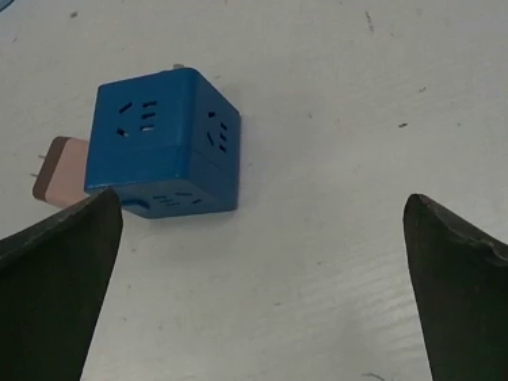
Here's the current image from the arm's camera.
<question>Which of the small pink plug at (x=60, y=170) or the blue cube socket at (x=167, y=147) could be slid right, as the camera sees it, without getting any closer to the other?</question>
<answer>The blue cube socket</answer>
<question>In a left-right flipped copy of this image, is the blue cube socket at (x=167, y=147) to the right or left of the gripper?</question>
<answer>Right</answer>
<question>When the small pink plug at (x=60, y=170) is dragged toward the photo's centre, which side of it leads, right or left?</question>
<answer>Right</answer>
